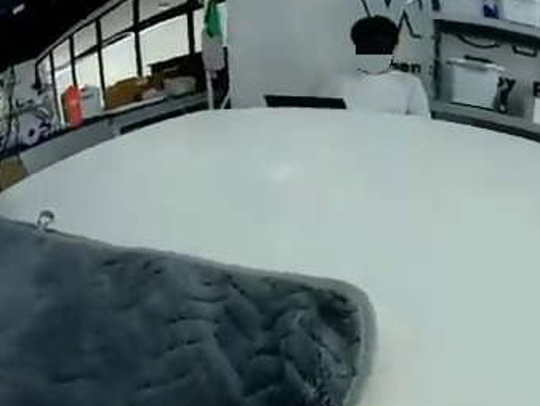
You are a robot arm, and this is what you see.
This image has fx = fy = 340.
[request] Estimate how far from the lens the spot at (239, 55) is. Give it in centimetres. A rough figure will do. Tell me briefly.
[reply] The spot at (239, 55) sits about 268 cm away.
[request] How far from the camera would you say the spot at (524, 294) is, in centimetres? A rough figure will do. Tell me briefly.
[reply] 17 cm, roughly.
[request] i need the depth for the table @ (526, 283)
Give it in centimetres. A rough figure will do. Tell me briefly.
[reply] The camera is 18 cm from the table @ (526, 283).
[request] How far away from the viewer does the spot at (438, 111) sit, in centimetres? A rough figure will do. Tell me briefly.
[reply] About 177 cm.
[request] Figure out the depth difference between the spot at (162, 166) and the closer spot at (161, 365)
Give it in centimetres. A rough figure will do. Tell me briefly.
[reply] By about 38 cm.
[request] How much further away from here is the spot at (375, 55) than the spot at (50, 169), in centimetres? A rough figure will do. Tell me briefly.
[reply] Around 63 cm, I think.
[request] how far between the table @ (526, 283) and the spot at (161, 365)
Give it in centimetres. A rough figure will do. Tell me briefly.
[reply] It's about 24 cm.
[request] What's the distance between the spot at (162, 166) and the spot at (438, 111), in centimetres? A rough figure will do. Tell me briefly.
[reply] Somewhere around 175 cm.
